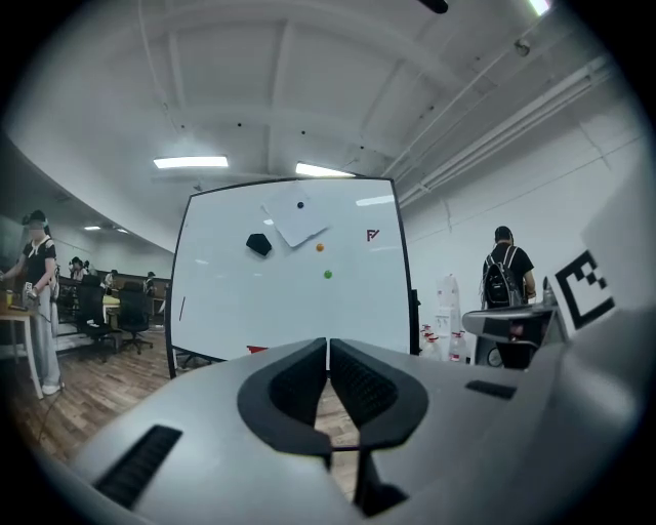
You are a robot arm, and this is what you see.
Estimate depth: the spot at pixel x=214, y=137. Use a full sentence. The spot at pixel x=214, y=137 appears at a camera distance of 6.7 feet.
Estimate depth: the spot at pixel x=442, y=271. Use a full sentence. The spot at pixel x=442, y=271 appears at a camera distance of 7.7 feet.
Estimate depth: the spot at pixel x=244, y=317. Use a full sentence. The spot at pixel x=244, y=317 appears at a camera distance of 2.0 feet.
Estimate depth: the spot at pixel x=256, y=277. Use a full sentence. The spot at pixel x=256, y=277 appears at a camera distance of 2.1 feet.
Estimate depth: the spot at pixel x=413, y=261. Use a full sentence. The spot at pixel x=413, y=261 appears at a camera distance of 10.0 feet.
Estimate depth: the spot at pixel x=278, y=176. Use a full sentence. The spot at pixel x=278, y=176 appears at a camera distance of 10.4 feet.
